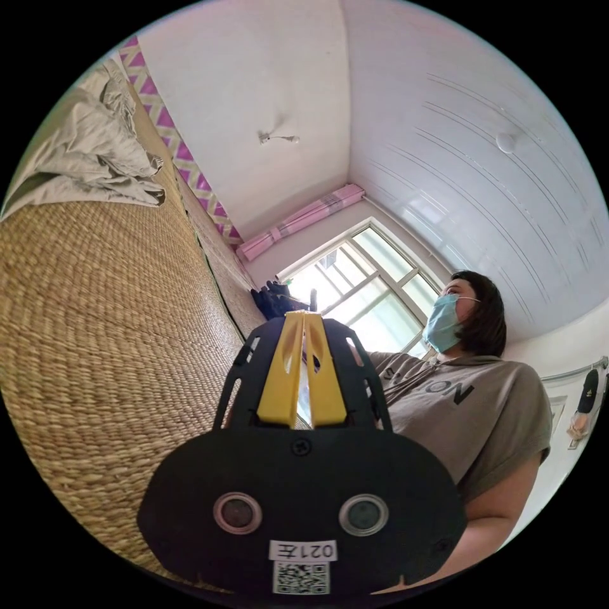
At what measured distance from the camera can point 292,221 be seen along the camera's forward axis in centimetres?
327.1

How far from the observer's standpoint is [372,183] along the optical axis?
3090 mm

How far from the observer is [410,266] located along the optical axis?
10.946ft

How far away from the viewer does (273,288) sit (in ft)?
5.073

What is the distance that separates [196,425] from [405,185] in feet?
12.900

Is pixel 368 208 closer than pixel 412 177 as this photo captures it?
No

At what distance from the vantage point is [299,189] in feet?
10.340

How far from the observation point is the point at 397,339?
9.798ft

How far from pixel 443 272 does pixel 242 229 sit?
164.04 inches

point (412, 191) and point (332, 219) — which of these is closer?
point (412, 191)

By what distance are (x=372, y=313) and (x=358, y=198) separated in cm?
267.3

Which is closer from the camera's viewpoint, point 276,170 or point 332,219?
point 276,170

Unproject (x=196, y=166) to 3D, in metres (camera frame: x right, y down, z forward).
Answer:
(-1.525, -2.003, 1.705)

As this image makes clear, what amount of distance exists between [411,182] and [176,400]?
3.837 meters

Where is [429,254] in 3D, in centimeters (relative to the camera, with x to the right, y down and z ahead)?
(255.8, -116.4, 309.8)

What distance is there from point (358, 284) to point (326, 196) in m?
2.038

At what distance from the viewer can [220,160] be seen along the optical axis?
6.081ft

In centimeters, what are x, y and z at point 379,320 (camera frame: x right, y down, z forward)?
(133.8, 18.4, 312.9)

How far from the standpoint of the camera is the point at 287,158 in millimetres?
2412

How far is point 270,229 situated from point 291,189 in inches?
36.02

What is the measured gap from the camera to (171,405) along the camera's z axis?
185 mm
